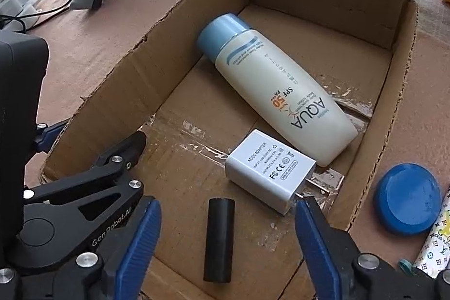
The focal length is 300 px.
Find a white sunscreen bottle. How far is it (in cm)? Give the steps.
Position in the image: (276, 92)
Edge pixels: (254, 109), (298, 64)
Size in the image = √((298 - 254)² + (109 - 64)²) = 63 px
Real size ≈ 4.6 cm
Depth = focal length × real size / size in the image = 300 × 4.6 / 63 = 21.9 cm
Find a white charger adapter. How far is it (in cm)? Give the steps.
Position in the image: (267, 169)
Edge pixels: (233, 150), (298, 187)
Size in the image = √((298 - 233)² + (187 - 150)²) = 75 px
Real size ≈ 4.6 cm
Depth = focal length × real size / size in the image = 300 × 4.6 / 75 = 18.4 cm
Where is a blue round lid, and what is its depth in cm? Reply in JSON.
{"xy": [409, 198], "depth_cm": 16.5}
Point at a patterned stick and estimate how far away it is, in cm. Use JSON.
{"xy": [443, 232], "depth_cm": 14.5}
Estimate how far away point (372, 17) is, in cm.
22.3
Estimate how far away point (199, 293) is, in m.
0.161
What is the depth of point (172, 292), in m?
0.146
